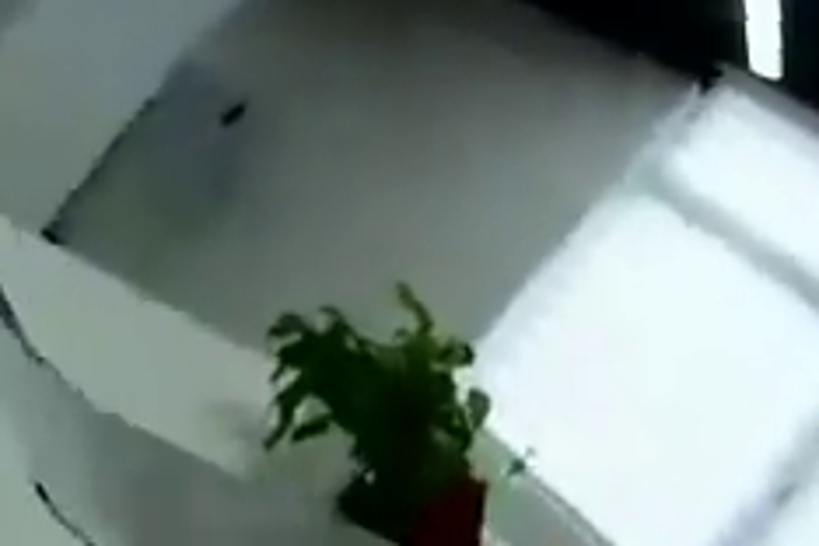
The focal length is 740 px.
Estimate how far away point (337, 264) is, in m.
3.061
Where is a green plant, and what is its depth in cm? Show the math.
Pixel: (390, 393)
Endpoints: (285, 316), (461, 482)
Size in pixels = √((461 - 285)² + (482 - 316)²) = 242 px
Real size ≈ 37.9 cm
Distance from the camera = focal length × real size / size in pixels = 740 × 37.9 / 242 = 115.9 cm
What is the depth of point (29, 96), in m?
2.729
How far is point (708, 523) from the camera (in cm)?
214.7
